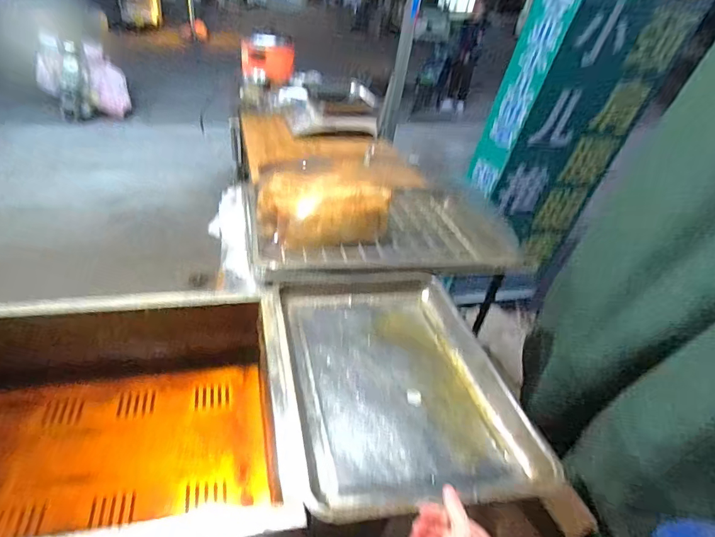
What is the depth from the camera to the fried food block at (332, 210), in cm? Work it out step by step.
Edges: (255, 207), (389, 212)
Real size across the view ≈ 31.5 cm
Size in the image = sqrt((389 - 255)^2 + (212 - 207)^2) = 134 px
Focal length ≈ 420 px
Distance = focal length * real size / size in the image = 420 * 31.5 / 134 = 98.7 cm
